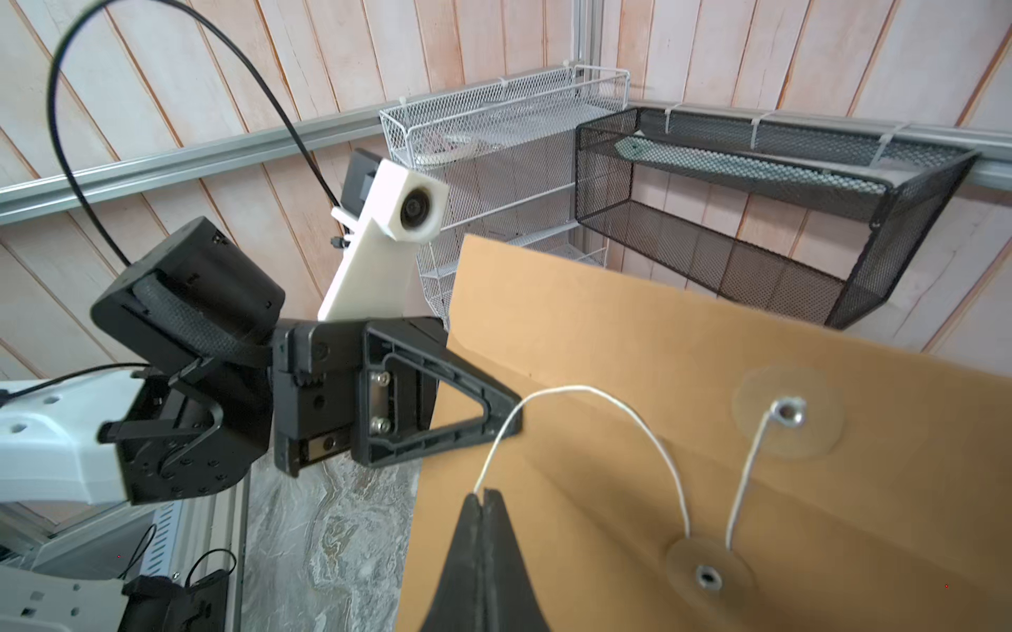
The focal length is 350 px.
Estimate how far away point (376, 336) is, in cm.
16.2
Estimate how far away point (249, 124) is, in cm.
45.4
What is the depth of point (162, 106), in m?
0.411
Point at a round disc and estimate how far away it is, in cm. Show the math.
Position in the image: (704, 567)
Endpoints: (689, 605), (742, 560)
Size in pixels = √((742 - 689)² + (605 - 560)²) = 70 px
Actual size ≈ 2.2 cm
Depth = focal length · actual size / size in pixels = 350 · 2.2 / 70 = 11.0 cm
